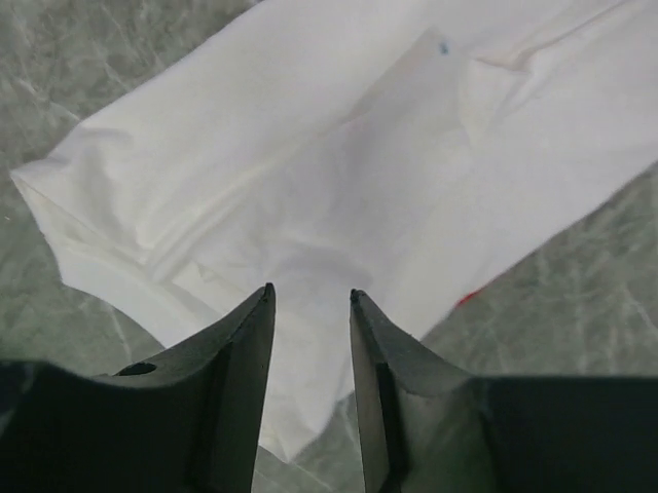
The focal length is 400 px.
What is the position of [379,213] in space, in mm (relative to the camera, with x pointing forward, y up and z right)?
(281, 25, 37)

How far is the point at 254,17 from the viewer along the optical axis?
0.24m

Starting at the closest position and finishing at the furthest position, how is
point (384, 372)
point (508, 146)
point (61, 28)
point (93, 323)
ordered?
point (384, 372), point (61, 28), point (93, 323), point (508, 146)

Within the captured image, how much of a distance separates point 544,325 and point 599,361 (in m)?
0.07

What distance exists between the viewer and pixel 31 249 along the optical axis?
0.823 ft

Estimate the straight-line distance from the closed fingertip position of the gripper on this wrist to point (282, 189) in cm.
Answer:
13.4

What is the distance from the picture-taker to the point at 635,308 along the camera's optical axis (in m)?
0.33

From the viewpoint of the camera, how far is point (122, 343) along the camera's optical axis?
0.27 metres

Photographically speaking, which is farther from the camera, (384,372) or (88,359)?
(88,359)

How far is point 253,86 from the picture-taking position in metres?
0.25

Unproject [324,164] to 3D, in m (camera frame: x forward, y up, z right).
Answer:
(0.269, 0.056, -0.002)

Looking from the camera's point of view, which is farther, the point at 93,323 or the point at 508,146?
the point at 508,146

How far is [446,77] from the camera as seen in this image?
0.884 ft

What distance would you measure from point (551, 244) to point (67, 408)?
334mm

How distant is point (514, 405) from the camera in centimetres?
3.2

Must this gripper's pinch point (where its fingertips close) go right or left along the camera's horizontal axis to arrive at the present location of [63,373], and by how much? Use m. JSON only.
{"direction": "left", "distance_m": 0.019}

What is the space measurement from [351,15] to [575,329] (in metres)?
0.29

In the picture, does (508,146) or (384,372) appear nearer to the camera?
(384,372)

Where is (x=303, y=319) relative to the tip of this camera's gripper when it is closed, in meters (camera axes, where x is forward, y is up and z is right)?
(0.139, -0.033, -0.011)

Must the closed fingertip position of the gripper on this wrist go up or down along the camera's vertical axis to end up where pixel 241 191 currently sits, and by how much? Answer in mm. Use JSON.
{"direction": "up", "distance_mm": 55}

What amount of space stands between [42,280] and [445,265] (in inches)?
10.76

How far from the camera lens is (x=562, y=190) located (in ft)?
0.98

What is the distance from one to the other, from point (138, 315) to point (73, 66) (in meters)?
0.16

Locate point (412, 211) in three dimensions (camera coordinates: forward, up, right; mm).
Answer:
(285, 27, 60)

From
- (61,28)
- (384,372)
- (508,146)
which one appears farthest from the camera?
(508,146)

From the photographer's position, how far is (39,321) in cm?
26.0

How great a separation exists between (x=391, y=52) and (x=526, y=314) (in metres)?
0.22
